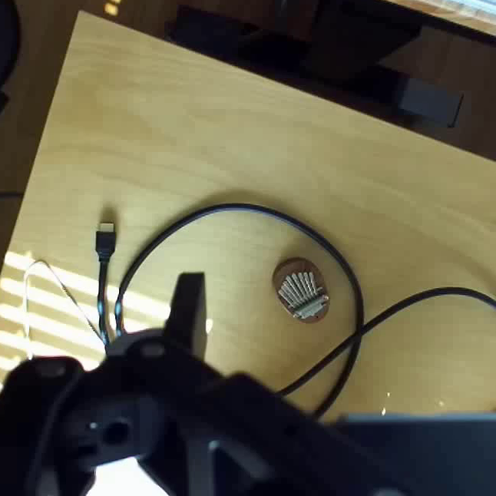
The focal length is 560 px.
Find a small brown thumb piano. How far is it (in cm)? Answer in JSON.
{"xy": [302, 290], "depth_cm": 56.7}
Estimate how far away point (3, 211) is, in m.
1.363
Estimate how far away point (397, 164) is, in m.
0.573
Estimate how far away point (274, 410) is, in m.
0.089
